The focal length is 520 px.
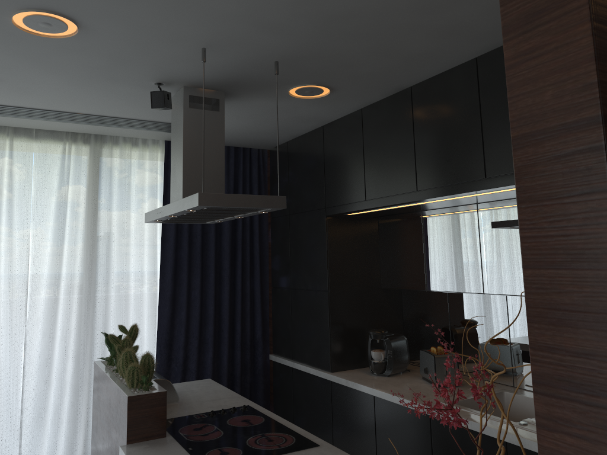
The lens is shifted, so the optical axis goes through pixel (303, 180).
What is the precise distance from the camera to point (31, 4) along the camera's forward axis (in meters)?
2.02

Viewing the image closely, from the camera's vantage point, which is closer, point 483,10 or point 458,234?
point 483,10

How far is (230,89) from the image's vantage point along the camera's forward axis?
121 inches

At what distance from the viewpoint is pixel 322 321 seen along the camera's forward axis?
3.80 meters

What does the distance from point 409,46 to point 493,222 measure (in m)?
1.23

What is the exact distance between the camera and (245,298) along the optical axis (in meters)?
4.50

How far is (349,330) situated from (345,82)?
1.84m

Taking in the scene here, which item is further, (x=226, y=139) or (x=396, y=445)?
(x=226, y=139)

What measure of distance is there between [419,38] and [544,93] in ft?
6.39

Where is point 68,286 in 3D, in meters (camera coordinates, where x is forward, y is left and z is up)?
(3.88, 1.74, -0.78)

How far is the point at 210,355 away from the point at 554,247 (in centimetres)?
404

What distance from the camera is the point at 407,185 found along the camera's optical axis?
3.07 m

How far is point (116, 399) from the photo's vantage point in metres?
2.57

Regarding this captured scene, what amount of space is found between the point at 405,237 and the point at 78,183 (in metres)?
2.50

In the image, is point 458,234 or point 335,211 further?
point 335,211

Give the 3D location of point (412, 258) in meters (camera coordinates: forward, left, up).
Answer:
(3.71, -0.77, -0.55)

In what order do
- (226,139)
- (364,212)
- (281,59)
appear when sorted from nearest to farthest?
1. (281,59)
2. (364,212)
3. (226,139)

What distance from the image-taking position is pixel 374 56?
2.63 metres

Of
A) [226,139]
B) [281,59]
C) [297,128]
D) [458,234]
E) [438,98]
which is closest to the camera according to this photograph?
[281,59]

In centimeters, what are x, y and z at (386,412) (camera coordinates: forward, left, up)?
(313, -50, -138)

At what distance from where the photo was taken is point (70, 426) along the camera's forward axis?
377cm

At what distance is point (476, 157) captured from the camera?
262 centimetres

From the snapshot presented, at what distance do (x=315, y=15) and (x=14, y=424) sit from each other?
3428 mm
